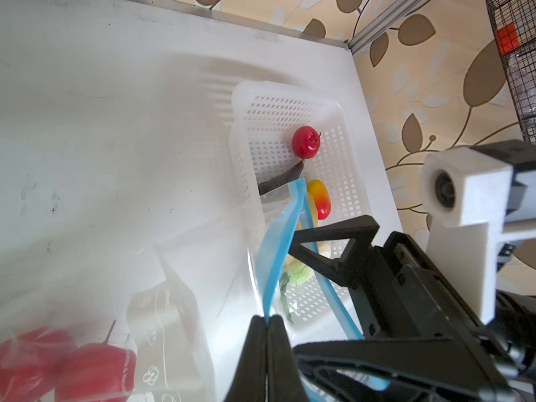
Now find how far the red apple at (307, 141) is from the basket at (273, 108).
10.1 centimetres
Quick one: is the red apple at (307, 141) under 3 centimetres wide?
No
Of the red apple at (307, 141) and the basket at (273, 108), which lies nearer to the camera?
The basket
